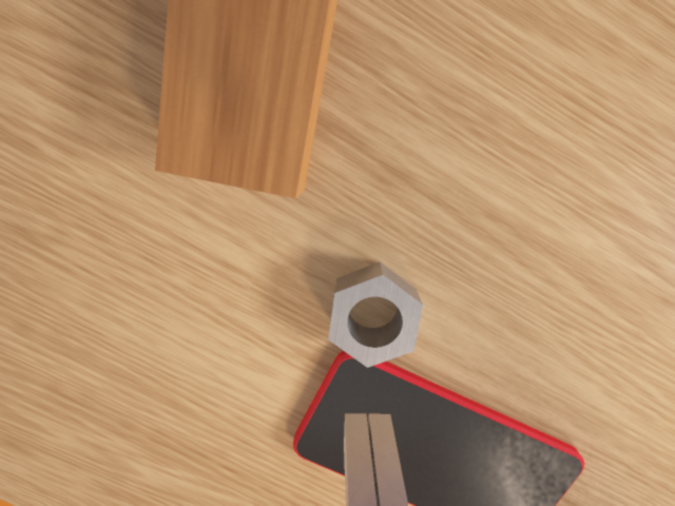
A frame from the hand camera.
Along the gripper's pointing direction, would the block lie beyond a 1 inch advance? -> yes
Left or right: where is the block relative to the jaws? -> left
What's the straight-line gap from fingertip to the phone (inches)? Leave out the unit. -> 4.9
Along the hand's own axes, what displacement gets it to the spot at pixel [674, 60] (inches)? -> right by 5.2, up by 3.9, forward by 3.8
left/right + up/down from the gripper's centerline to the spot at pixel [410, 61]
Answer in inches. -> right by 0.9, up by 3.9
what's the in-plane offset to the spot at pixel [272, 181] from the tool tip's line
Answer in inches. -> left by 1.2, up by 2.1
